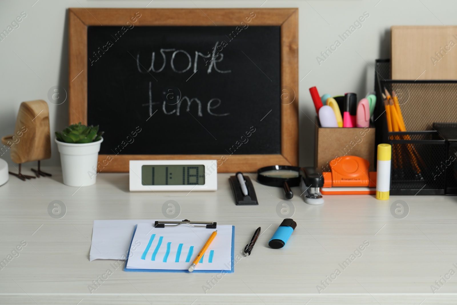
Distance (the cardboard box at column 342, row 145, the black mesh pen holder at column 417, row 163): 15 centimetres
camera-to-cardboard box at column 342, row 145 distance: 120 centimetres
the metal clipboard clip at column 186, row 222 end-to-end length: 10 centimetres
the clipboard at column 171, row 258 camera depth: 91 centimetres
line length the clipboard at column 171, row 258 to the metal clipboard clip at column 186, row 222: 10 centimetres
